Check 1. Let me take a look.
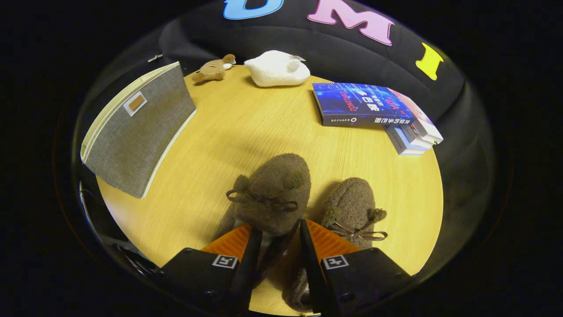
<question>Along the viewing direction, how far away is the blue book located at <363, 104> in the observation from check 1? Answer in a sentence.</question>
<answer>Relative to the camera, the blue book located at <363, 104> in the observation from check 1 sits at a depth of 277 mm.</answer>
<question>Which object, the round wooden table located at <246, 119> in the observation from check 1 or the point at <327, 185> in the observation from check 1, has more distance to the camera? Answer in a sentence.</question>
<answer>Out of the round wooden table located at <246, 119> in the observation from check 1 and the point at <327, 185> in the observation from check 1, the one further from the camera is the round wooden table located at <246, 119> in the observation from check 1.</answer>
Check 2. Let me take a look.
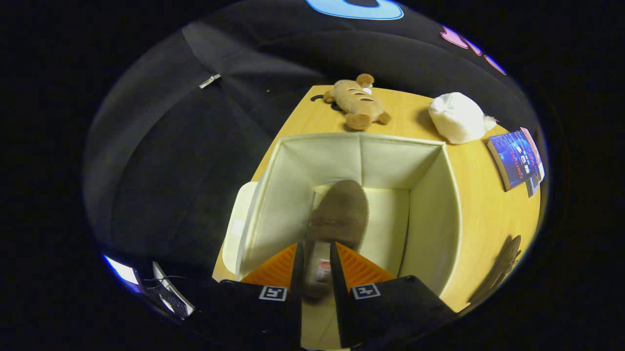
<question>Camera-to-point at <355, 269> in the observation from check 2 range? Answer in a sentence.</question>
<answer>By my estimate, the point at <355, 269> in the observation from check 2 is 91 mm from the camera.</answer>
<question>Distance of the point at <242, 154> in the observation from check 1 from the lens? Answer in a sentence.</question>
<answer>The estimated depth of the point at <242, 154> in the observation from check 1 from the camera is 247 mm.</answer>
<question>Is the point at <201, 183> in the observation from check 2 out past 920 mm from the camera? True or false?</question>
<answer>False.</answer>
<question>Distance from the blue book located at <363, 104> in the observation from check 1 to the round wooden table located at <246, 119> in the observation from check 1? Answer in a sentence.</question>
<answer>The actual distance between the round wooden table located at <246, 119> in the observation from check 1 and the blue book located at <363, 104> in the observation from check 1 is close to 275 mm.</answer>
